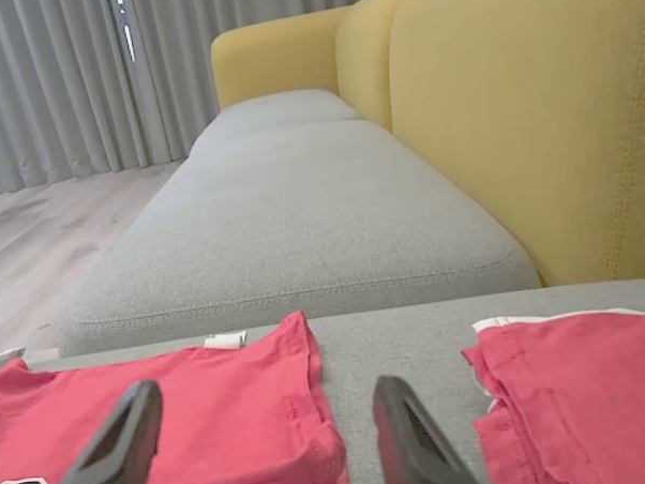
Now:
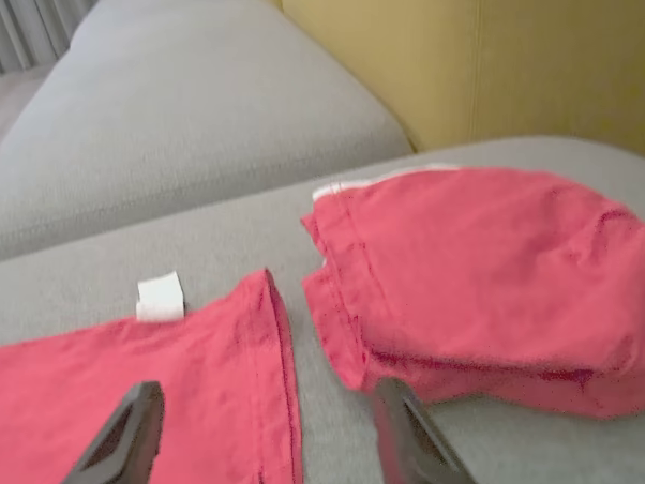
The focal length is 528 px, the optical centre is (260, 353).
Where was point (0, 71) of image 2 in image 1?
[120, 167]
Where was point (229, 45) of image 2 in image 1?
[347, 163]
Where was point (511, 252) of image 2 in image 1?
out of view
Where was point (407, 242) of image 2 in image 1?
[602, 395]
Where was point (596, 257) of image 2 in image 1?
out of view
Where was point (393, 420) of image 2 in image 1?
on the gripper
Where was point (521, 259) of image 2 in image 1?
out of view
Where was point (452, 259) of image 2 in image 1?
out of view
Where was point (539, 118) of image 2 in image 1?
out of view
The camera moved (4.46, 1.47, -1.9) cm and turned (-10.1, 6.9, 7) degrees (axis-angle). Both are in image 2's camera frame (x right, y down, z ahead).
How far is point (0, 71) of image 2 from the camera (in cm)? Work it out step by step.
Same point in image 1: (120, 167)
Lens distortion: small
Without the rotation = (120, 167) rotated by (10.1, -6.9, -7) degrees = (3, 69)
Disparity in x = 3 - 0 = 3 px, too small to triangulate
Depth: about 317.8 cm
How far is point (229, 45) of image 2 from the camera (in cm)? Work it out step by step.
Same point in image 1: (347, 163)
Lens distortion: small
Without the rotation = (347, 163) rotated by (10.1, -6.9, -7) degrees = (256, 46)
Disparity in x = 256 - 229 = 27 px
Pixels from centre = 256 - 260 = -4 px
Depth = (focal length * move right - pixels from centre * move ahead) / disparity = (528 * 4.46 - (-4) * (-1.9)) / 27 = (2354.88 - 7.6) / 27 = 2347.28 / 27 = 86.9 cm
